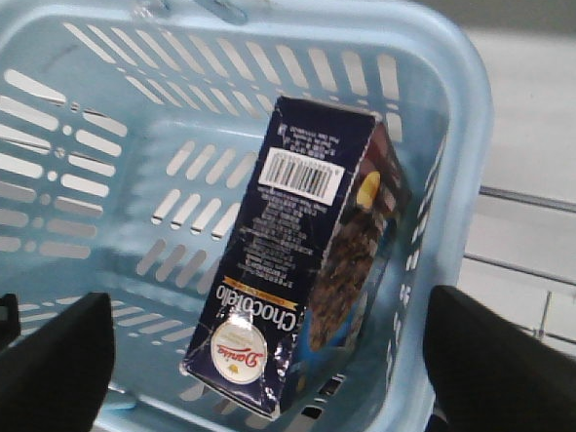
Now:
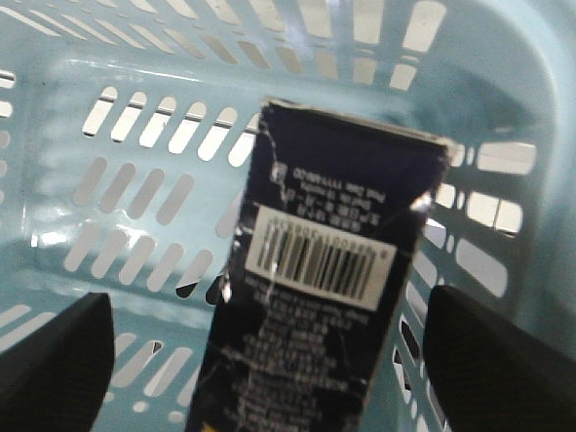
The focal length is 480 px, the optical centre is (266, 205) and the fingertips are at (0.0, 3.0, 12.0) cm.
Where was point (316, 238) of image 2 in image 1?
[299, 162]
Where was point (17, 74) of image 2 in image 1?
[129, 128]
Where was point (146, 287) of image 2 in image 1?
[196, 289]
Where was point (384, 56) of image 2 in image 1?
[375, 106]
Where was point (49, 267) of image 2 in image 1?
[124, 271]
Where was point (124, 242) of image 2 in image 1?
[183, 253]
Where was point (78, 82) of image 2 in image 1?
[169, 137]
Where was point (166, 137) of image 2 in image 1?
[225, 177]
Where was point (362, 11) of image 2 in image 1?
[349, 67]
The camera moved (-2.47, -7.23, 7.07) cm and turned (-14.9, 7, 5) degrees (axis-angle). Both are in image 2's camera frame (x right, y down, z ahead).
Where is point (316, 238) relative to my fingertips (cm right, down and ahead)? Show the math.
Same point in image 1: (299, 162)
Lens distortion: small
Without the rotation = (299, 162) rotated by (14.9, -7, -5) degrees = (230, 30)
Shift in y = 30 - 238 = -208 px
Pixels from centre = 30 - 205 = -175 px
Depth = (focal length × move down - pixels from centre × move ahead) / shift = (480 × (-7.23) - (-175) × 7.07) / (-208) = (-3470.4 - (-1237.25)) / (-208) = -2233.15 / (-208) = 10.7 cm
Right of the camera = (x - centre x) × depth / focal length = (316 - 266) × 10.7 / 480 = 1.1 cm
Down from the camera = (y - centre y) × depth / focal length = (238 - 205) × 10.7 / 480 = 0.7 cm
Offset = (right, down, depth) - fingertips = (1.1, 0.7, 10.7) - (0.0, 3.0, 12.0) = (1.1, -2.3, -1.3) cm
Between the fingers? no
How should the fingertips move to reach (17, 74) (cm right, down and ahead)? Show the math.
Same point in image 1: (129, 128)
Lens distortion: small
Without the rotation = (129, 128) rotated by (14.9, -7, -5) degrees = (36, 1)
Shift in y = 1 - 74 = -73 px
Pixels from centre = 1 - 205 = -204 px
Depth = (focal length × move down - pixels from centre × move ahead) / shift = (480 × (-7.23) - (-204) × 7.07) / (-73) = (-3470.4 - (-1442.28)) / (-73) = -2028.12 / (-73) = 27.8 cm
Right of the camera = (x - centre x) × depth / focal length = (17 - 266) × 27.8 / 480 = -14.4 cm
Down from the camera = (y - centre y) × depth / focal length = (74 - 205) × 27.8 / 480 = -7.6 cm
Offset = (right, down, depth) - fingertips = (-14.4, -7.6, 27.8) - (0.0, 3.0, 12.0) = (-14.4, -10.6, 15.8) cm
Between the fingers? no
